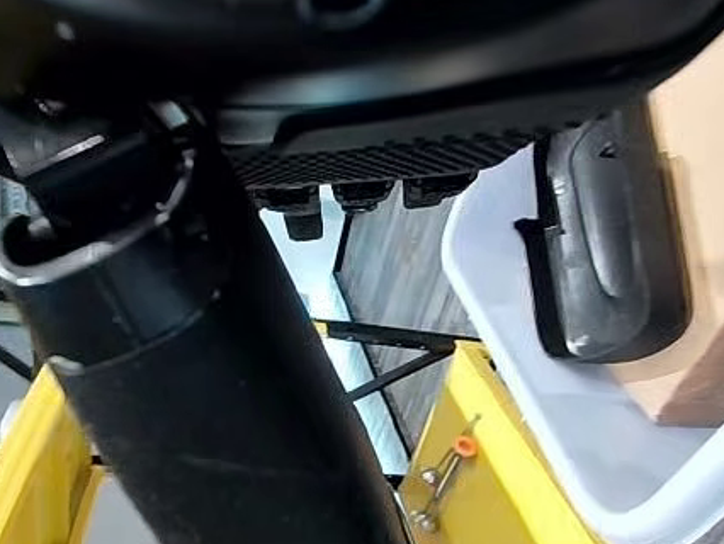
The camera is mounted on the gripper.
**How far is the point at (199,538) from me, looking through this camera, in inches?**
Maybe 2.4 in.

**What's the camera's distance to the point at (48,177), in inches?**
About 2.0 in from the camera.

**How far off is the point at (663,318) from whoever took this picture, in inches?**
Somewhere near 15.3 in.

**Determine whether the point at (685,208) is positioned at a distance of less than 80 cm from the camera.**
yes

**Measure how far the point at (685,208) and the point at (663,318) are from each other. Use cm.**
That's roughly 7.9 cm.

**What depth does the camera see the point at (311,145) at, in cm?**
Around 6.5 cm.

